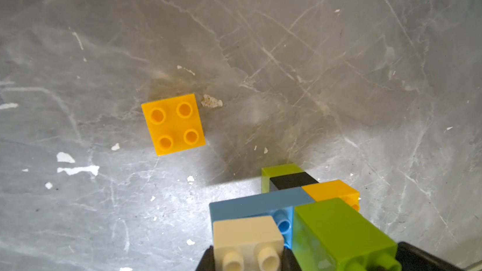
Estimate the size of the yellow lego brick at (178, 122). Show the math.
Actual size ≈ 3.1 cm
Edge pixels: (149, 130), (199, 118)
Size in pixels = √((199 - 149)² + (130 - 118)²) = 51 px
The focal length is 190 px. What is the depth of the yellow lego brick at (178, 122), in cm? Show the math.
Distance = focal length · actual size / size in pixels = 190 · 3.1 / 51 = 11.5 cm
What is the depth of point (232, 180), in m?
0.164
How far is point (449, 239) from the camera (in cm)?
28.2
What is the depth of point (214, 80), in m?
0.139
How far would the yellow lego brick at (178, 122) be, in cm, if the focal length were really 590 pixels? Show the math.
Distance = focal length · actual size / size in pixels = 590 · 3.1 / 51 = 35.9 cm
